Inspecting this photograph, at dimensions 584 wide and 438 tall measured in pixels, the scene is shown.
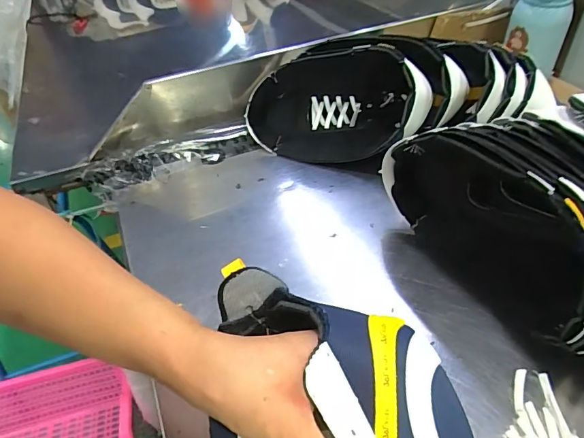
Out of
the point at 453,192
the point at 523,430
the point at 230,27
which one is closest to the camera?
the point at 523,430

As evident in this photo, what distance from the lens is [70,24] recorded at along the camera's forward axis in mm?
1118

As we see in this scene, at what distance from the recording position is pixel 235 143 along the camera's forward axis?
630 millimetres

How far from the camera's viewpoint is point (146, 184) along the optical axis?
1.907 ft

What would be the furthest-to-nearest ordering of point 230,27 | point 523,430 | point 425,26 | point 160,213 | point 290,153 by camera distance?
point 230,27, point 425,26, point 290,153, point 160,213, point 523,430

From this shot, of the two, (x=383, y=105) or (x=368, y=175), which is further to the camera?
(x=383, y=105)

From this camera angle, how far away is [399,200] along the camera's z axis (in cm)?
47.6

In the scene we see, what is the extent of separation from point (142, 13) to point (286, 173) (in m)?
1.17

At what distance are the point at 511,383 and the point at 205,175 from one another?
42.8 cm

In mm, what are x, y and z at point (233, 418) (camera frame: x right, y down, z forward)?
(-31, 107, 231)

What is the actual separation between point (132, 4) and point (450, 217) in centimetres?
137.6

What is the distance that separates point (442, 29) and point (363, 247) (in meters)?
0.46

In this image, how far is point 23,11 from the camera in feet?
4.71

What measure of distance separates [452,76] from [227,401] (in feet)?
1.51

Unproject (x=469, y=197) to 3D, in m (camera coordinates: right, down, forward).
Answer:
(0.178, -0.021, 0.430)

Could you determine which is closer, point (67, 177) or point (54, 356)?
point (67, 177)

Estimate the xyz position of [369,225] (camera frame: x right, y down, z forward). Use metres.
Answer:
(0.088, 0.007, 0.491)

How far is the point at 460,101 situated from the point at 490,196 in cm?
17.4

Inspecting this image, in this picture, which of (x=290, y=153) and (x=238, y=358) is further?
(x=290, y=153)

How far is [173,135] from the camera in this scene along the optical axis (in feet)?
2.10

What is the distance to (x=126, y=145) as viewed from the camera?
2.032 feet

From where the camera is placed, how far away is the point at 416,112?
20.64 inches

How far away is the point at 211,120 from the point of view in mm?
642
